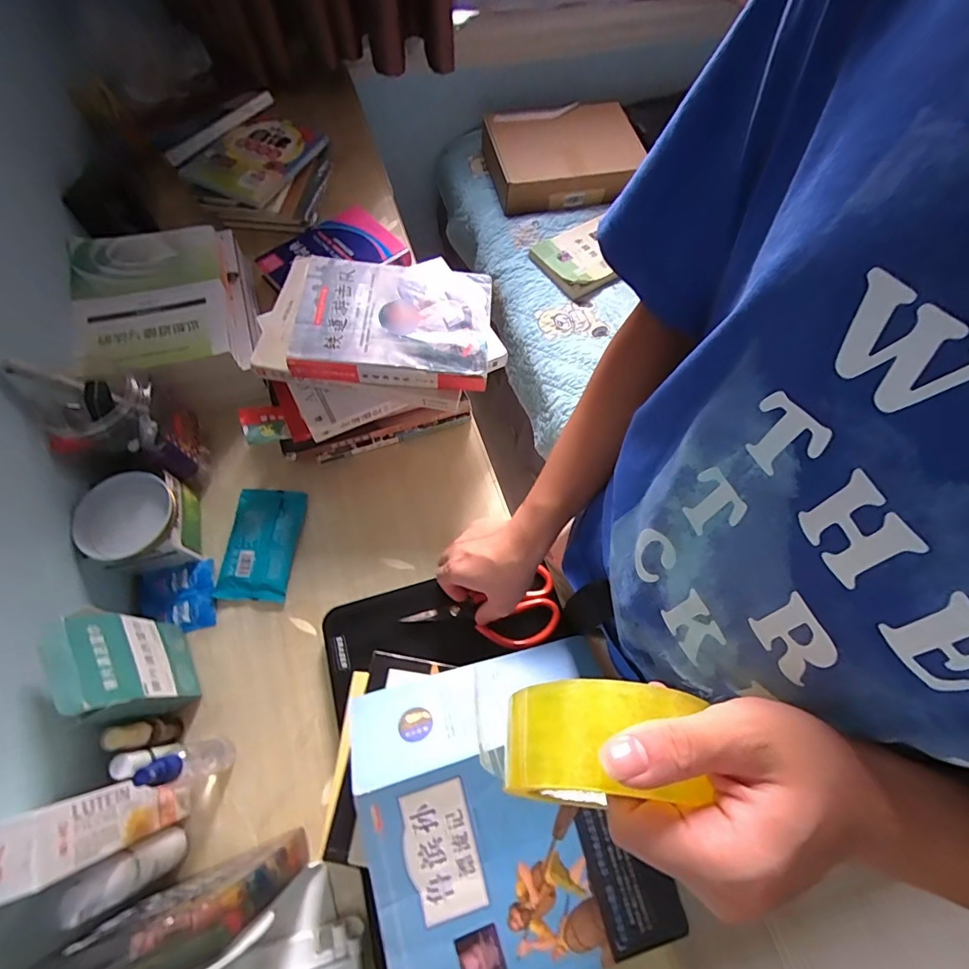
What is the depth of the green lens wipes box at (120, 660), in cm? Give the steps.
Edges: (42, 667), (195, 667)
True span ≈ 13.9 cm
Span in the image = 195 − 42 = 153 px
Focal length ≈ 460 px
Distance = focal length × true span ÷ span in the image = 460 × 13.9 ÷ 153 = 41.8 cm
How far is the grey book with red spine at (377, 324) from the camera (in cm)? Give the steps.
Edges: (295, 314), (491, 330)
True span ≈ 22.0 cm
Span in the image = √((491 − 295)² + (330 − 314)²) = 197 px
Distance = focal length × true span ÷ span in the image = 460 × 22.0 ÷ 197 = 51.4 cm
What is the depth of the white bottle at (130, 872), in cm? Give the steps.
Edges: (57, 916), (187, 838)
True span ≈ 12.3 cm
Span in the image = √((187 − 57)² + (916 − 838)²) = 152 px
Distance = focal length × true span ÷ span in the image = 460 × 12.3 ÷ 152 = 37.2 cm
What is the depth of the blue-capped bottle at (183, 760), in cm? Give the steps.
Edges: (133, 774), (234, 752)
True span ≈ 9.1 cm
Span in the image = √((234 − 133)² + (774 − 752)²) = 103 px
Distance = focal length × true span ÷ span in the image = 460 × 9.1 ÷ 103 = 40.6 cm
